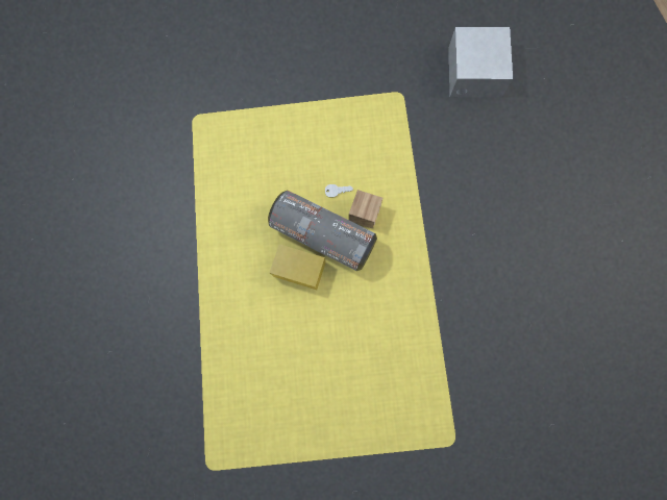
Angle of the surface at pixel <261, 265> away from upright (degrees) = 90
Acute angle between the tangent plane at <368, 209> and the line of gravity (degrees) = 90
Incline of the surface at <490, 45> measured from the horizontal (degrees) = 0
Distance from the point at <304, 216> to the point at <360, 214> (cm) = 7.1
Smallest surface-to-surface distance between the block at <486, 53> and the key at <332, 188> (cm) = 19.3
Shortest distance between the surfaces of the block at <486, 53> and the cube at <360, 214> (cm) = 18.9
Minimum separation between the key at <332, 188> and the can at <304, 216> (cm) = 2.9
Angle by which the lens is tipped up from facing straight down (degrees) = 12
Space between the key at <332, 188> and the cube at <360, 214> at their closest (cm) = 1.2
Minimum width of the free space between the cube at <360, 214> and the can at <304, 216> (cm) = 0.6
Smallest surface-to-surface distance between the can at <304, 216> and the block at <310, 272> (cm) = 0.4
